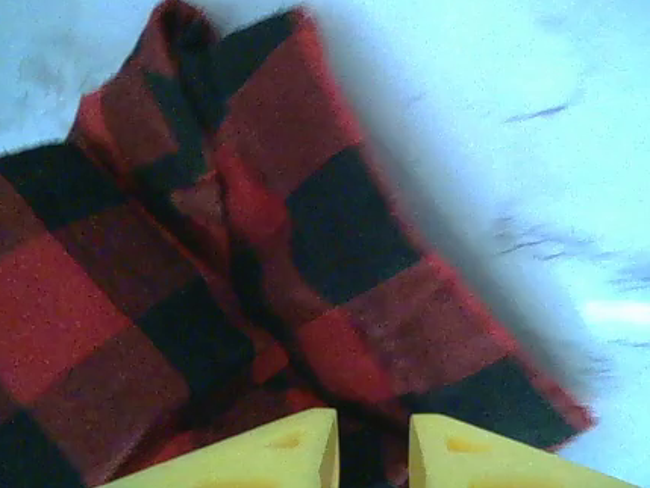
**Question:** What distance separates the surface at (340, 326) from the camera? Answer in a sentence.
**Answer:** The distance from the camera to the surface at (340, 326) is 20 cm.

**Question:** Range to the surface at (350, 109)? Answer in a sentence.
**Answer:** In this image, the depth of the surface at (350, 109) is roughly 19 cm.

**Question:** How far from the camera would you say the surface at (382, 88) is? Answer in a sentence.
**Answer:** In camera coordinates, the surface at (382, 88) has a depth of 18 cm.

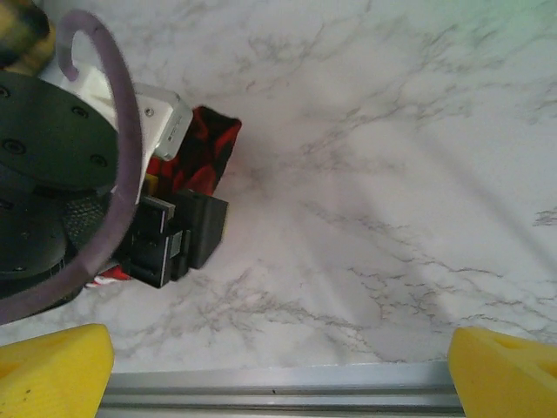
**Question:** What distance separates the surface at (107, 373) from the camera? Answer in a sentence.
**Answer:** The distance from the camera to the surface at (107, 373) is 9 cm.

**Question:** Range to the surface at (51, 185)? Answer in a sentence.
**Answer:** In this image, the depth of the surface at (51, 185) is roughly 12 cm.

**Question:** How far from the camera would you say the surface at (468, 14) is? Answer in a sentence.
**Answer:** In camera coordinates, the surface at (468, 14) has a depth of 32 cm.

